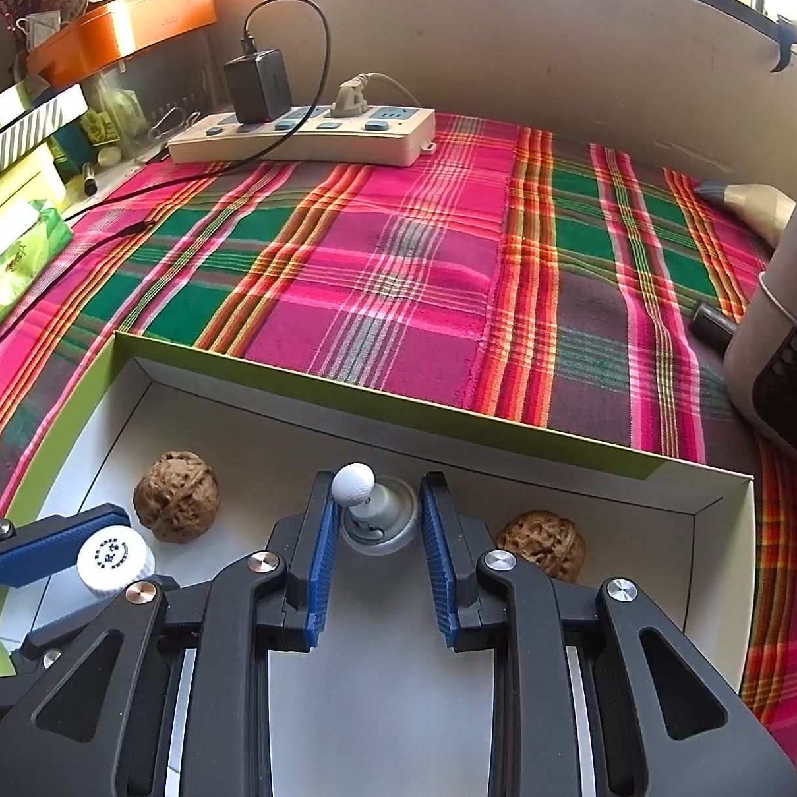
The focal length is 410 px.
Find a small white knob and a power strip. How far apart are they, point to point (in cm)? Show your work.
Small white knob: at (354, 482), depth ≈ 10.2 cm
Power strip: at (387, 134), depth ≈ 25.0 cm
Gap across the image ≈ 20.2 cm
Depth gap = 25.0 - 10.2 = 14.8 cm
Distance = √(gap across the image² + depth gap²) = √(20.2² + 14.8²) = 25.0 cm
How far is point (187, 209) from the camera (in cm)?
26.4
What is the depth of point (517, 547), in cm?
9.8
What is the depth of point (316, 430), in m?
0.144
